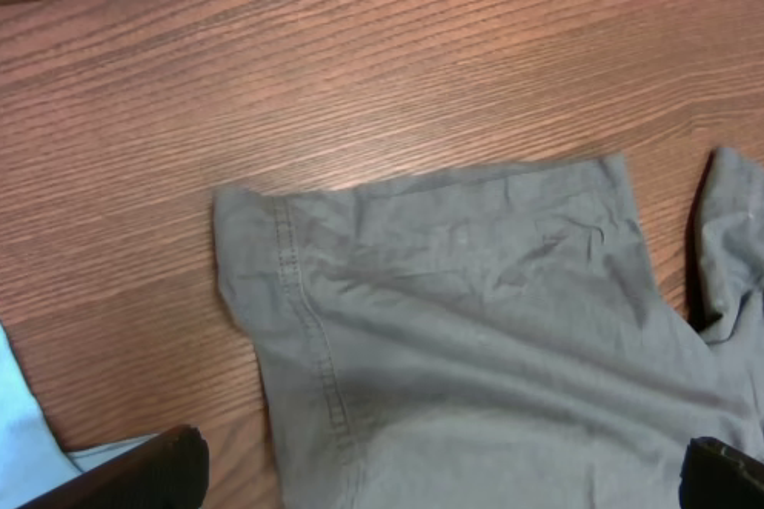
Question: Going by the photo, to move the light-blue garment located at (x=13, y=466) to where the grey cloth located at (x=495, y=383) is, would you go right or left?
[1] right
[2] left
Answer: [1] right

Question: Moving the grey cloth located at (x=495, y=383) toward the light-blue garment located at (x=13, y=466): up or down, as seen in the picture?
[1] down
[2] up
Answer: [1] down

